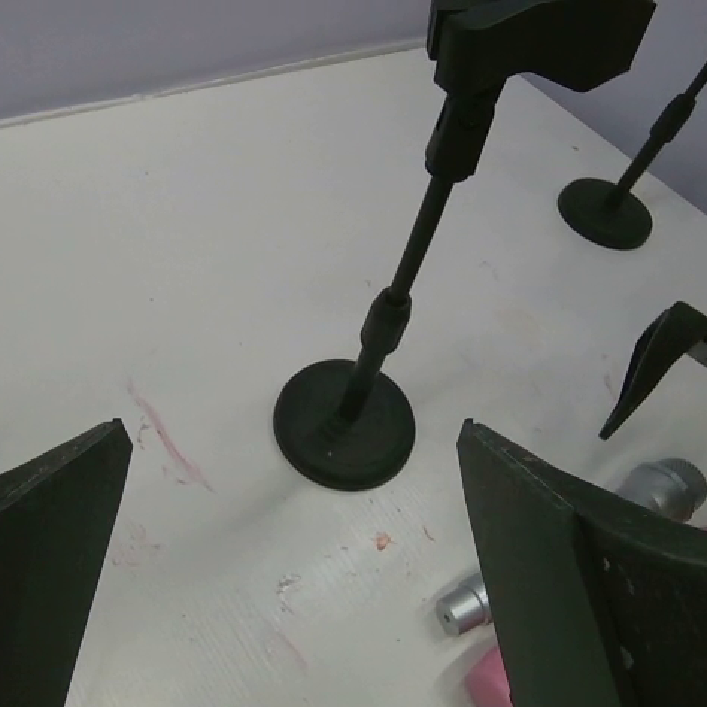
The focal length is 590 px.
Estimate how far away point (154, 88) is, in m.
0.682
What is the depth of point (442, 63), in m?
0.211
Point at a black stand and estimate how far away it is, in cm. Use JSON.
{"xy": [603, 209], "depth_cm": 66.7}
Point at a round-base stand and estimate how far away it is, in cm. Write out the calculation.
Location: (348, 455)
Opposite edges: (278, 400), (409, 452)
Apparent span = √((409 − 278)² + (452 − 400)²) = 141 px
True span ≈ 10.7 cm
Depth = focal length × true span / apparent span = 590 × 10.7 / 141 = 44.8 cm
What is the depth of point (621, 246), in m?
0.649
